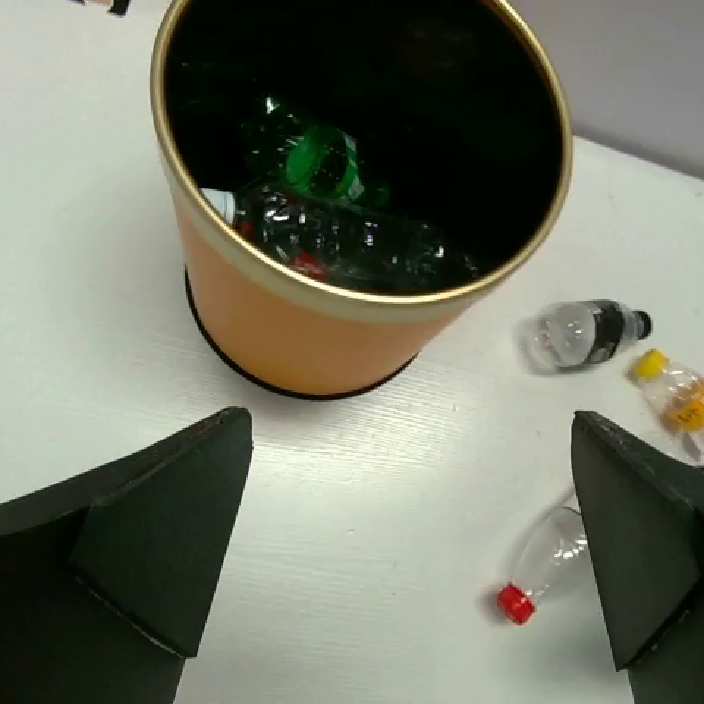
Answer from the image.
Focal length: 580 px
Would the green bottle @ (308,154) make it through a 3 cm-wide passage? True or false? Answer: false
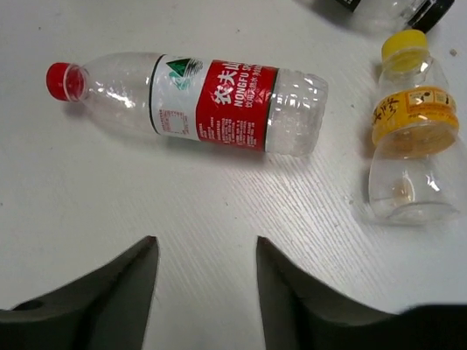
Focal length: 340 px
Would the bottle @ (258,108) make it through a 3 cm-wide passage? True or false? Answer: false
